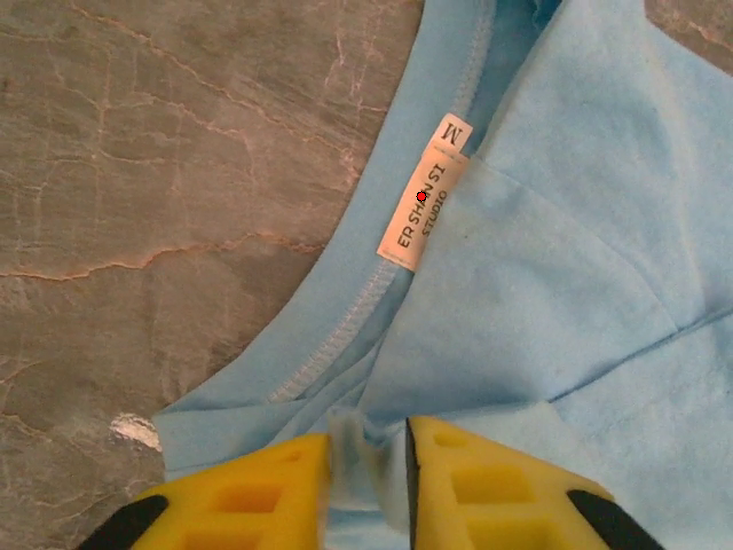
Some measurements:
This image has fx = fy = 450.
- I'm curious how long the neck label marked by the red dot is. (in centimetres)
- I'd put the neck label marked by the red dot at 5.2 centimetres.
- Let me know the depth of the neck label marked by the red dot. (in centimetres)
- Estimated at 14.3 centimetres.
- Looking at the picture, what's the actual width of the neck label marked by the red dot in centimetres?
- The neck label marked by the red dot: about 1.2 centimetres.
